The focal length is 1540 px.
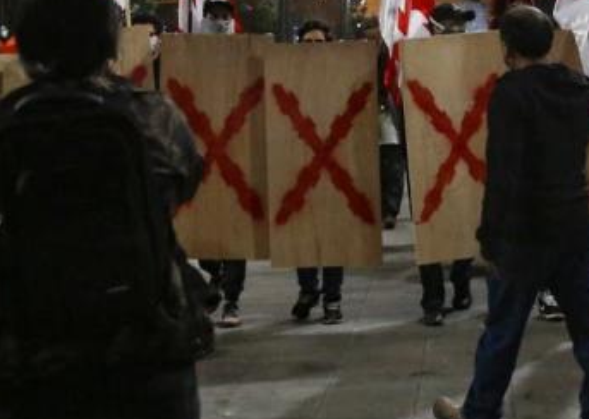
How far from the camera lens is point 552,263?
6.39 m

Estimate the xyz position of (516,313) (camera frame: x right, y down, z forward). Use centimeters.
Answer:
(93, 43, 645)

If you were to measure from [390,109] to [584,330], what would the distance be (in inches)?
243

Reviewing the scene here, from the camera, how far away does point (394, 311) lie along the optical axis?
10.6m

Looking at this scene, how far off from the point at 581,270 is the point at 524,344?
8.75ft

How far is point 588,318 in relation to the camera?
648 centimetres

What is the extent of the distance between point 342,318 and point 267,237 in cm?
99

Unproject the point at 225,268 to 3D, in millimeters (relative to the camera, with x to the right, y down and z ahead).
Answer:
(-463, 398, 10370)

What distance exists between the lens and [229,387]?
8348 millimetres

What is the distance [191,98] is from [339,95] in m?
0.92

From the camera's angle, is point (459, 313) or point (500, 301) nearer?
point (500, 301)

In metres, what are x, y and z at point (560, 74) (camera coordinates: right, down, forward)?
(1.12, -0.57, 6.46)

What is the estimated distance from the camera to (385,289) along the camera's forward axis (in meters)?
11.6

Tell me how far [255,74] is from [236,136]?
0.40 meters

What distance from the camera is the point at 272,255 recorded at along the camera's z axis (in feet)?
31.4

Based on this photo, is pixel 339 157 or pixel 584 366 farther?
pixel 339 157

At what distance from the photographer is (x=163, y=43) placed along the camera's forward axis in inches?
370

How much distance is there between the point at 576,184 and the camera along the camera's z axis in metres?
6.44

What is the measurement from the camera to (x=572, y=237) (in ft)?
21.0

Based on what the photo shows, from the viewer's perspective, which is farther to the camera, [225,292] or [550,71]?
[225,292]

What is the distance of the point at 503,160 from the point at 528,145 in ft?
0.48
